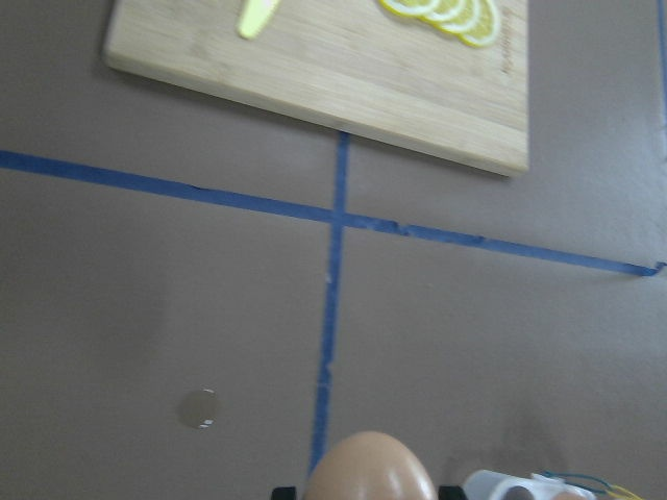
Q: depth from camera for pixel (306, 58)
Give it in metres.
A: 0.341 metres, roughly.
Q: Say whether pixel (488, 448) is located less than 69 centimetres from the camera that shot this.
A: yes
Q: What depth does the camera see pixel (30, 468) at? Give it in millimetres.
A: It's 249 millimetres away.
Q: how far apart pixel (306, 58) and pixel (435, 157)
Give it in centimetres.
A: About 12.8 centimetres.
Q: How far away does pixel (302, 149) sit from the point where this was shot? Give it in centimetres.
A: 34.4 centimetres or so.
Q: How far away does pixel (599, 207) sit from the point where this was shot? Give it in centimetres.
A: Around 46.5 centimetres.
